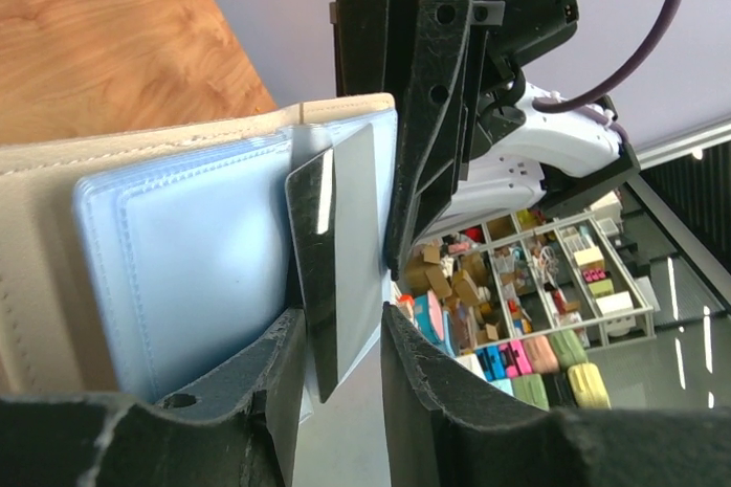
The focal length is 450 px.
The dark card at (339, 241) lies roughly 22 millimeters from the fingertips.
